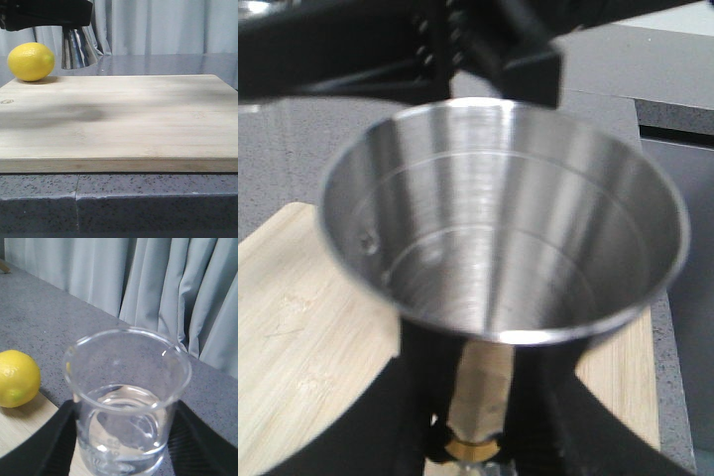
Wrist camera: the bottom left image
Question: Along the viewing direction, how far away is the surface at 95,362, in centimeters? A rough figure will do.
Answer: 12 centimeters

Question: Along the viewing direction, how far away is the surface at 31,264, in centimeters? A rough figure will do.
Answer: 76 centimeters

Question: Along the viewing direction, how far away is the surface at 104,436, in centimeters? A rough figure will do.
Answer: 10 centimeters

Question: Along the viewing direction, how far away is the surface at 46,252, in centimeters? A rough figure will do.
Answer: 70 centimeters

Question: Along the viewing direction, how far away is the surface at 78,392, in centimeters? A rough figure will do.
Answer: 9 centimeters

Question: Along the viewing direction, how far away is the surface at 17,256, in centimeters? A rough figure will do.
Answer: 79 centimeters

